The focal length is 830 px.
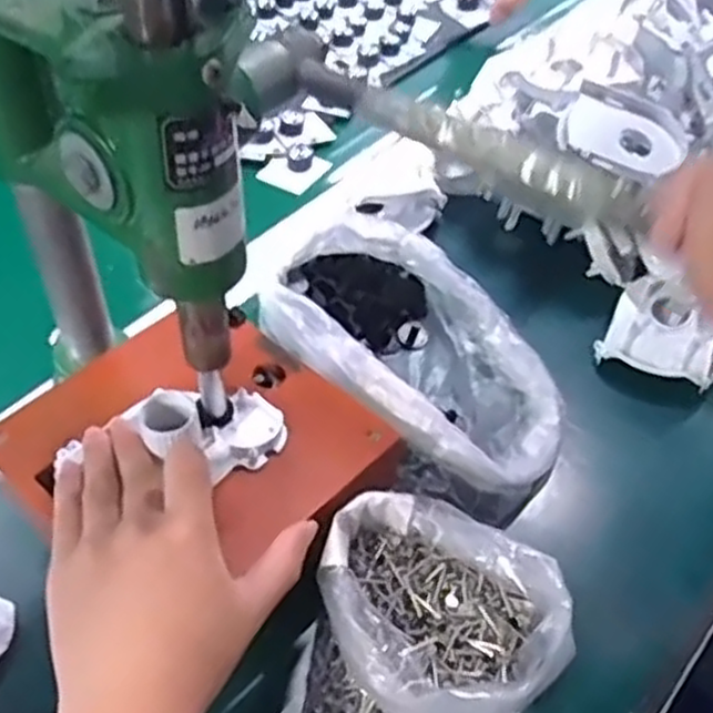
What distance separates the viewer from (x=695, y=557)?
0.455 metres

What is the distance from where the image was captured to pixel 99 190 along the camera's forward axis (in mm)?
305

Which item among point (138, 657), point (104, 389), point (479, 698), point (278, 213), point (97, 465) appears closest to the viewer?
point (138, 657)

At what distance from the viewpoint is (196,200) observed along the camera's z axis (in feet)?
0.987

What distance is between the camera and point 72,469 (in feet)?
1.233

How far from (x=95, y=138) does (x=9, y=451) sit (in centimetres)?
17.7

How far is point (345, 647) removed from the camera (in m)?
0.353

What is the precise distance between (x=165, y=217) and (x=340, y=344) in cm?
20.0

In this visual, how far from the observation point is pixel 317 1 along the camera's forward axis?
33.51 inches

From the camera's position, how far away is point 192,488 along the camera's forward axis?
0.344m

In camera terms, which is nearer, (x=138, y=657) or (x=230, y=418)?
(x=138, y=657)

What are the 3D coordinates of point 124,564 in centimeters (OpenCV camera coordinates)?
(-9.1, 8.2, 31.9)

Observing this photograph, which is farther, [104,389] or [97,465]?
[104,389]

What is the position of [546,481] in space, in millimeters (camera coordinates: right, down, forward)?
(108, 72, 475)

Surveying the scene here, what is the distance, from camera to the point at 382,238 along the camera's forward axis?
55.5 centimetres

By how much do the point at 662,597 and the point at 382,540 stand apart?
0.160m

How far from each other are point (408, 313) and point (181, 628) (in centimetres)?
29.5

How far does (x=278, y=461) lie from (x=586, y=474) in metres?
0.192

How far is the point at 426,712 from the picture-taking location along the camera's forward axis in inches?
13.06

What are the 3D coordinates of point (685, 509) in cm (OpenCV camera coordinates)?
(18.6, 8.6, 47.0)

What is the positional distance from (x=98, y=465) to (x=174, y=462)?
50 millimetres

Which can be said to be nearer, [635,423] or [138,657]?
[138,657]

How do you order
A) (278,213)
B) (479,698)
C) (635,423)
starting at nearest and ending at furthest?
(479,698), (635,423), (278,213)
